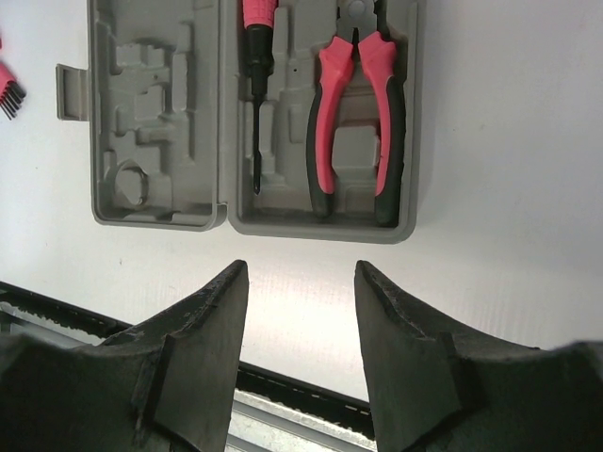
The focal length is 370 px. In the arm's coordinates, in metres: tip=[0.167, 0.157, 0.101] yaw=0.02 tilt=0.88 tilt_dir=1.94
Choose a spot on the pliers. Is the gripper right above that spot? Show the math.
Pliers: pixel (383, 68)
Where the gripper would land: (347, 244)
Offset right in the picture: about 0.020 m
Offset up in the picture: about 0.100 m
Picture right, in the arm's axes = (cos(yaw), sin(yaw)) = (cos(0.02), sin(0.02)) = (1.000, 0.020)
Picture up, in the arm's axes = (-sin(yaw), cos(yaw)) = (-0.020, 1.000)
Move = offset right * picture right + offset up * picture up = 0.020 * (1.000, 0.020) + 0.100 * (-0.020, 1.000) = (0.018, 0.100) m
Goal = tip + move = (0.167, 0.157) + (0.018, 0.100) = (0.185, 0.257) m
Length of the move = sqrt(0.018^2 + 0.100^2) = 0.102 m
Lined up (within 0.02 m)? 0.102 >= 0.02, so no
